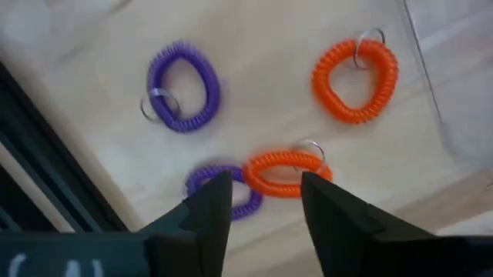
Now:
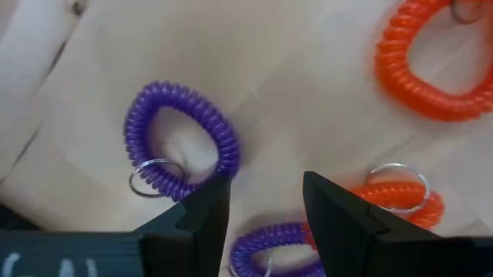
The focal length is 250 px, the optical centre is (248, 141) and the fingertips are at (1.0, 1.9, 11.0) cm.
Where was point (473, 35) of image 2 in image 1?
[366, 77]
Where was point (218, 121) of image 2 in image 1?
[213, 80]
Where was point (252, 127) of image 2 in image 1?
[230, 92]
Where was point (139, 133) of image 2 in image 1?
[159, 70]
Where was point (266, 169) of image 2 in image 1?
[231, 124]
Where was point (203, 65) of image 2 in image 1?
[215, 41]
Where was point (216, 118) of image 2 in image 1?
[212, 78]
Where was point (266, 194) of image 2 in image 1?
[226, 142]
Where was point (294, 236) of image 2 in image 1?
[238, 174]
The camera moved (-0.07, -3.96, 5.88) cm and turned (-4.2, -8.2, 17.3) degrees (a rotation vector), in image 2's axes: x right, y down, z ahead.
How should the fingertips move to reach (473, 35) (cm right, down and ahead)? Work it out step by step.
Same point in image 1: (366, 77)
Lens distortion: small
Without the rotation = (366, 77) rotated by (4.2, 8.2, -17.3) degrees = (386, 10)
Parallax in x = 386 - 473 = -87 px
Pixels from centre = 386 - 248 = 138 px
Depth = (focal length * move right - pixels from centre * move ahead) / parallax = (250 * (-0.07) - 138 * 5.88) / (-87) = (-17.5 - 811.44) / (-87) = -828.94 / (-87) = 9.5 cm
Right of the camera = (x - centre x) * depth / focal length = (473 - 248) * 9.5 / 250 = 8.6 cm
Down from the camera = (y - centre y) * depth / focal length = (35 - 141) * 9.5 / 250 = -4.0 cm
From the fingertips = (right, down, depth) - fingertips = (8.6, -4.0, 9.5) - (1.0, 1.9, 11.0) = (7.6, -5.9, -1.5) cm
Between the fingers? no
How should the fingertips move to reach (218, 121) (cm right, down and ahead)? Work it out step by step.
Same point in image 1: (213, 80)
Lens distortion: small
Without the rotation = (213, 80) rotated by (4.2, 8.2, -17.3) degrees = (229, 69)
Parallax in y = 69 - 121 = -52 px
Pixels from centre = 69 - 141 = -72 px
Depth = (focal length * move down - pixels from centre * move ahead) / parallax = (250 * (-3.96) - (-72) * 5.88) / (-52) = (-990 - (-423.36)) / (-52) = -566.64 / (-52) = 10.9 cm
Right of the camera = (x - centre x) * depth / focal length = (218 - 248) * 10.9 / 250 = -1.3 cm
Down from the camera = (y - centre y) * depth / focal length = (121 - 141) * 10.9 / 250 = -0.9 cm
From the fingertips = (right, down, depth) - fingertips = (-1.3, -0.9, 10.9) - (1.0, 1.9, 11.0) = (-2.3, -2.8, -0.1) cm
Between the fingers? no
